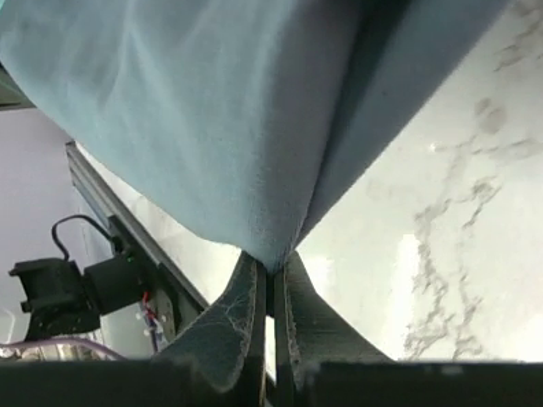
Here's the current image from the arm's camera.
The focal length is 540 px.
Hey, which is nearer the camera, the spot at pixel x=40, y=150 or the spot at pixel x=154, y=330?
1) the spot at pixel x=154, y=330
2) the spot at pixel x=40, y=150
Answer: 1) the spot at pixel x=154, y=330
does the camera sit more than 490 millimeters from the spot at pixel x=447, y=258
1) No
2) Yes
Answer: 1) No
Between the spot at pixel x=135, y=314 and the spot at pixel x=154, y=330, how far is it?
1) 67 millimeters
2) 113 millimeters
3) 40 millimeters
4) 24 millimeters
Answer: 1) 67 millimeters
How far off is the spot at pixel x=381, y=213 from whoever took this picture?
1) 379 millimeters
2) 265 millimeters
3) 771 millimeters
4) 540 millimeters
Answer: 2) 265 millimeters
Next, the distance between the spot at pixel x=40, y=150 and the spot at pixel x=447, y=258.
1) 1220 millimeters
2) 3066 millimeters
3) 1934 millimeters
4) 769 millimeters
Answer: 4) 769 millimeters
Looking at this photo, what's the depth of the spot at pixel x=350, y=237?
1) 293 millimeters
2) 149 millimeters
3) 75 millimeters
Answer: 1) 293 millimeters
